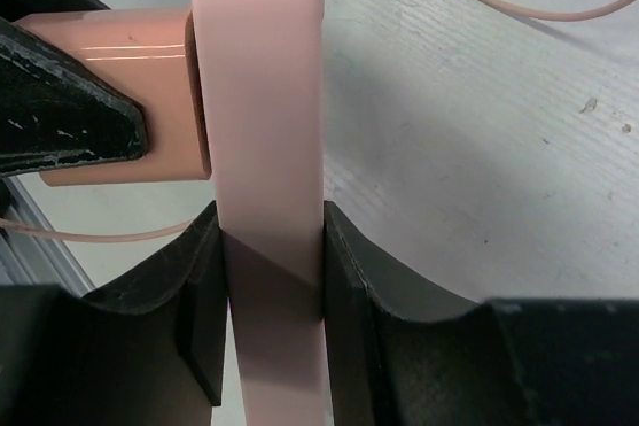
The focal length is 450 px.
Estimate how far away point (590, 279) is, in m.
0.175
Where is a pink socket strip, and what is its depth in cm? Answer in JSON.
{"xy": [257, 13], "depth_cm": 9.2}
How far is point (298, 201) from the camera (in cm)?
11.0
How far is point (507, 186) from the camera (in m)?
0.190
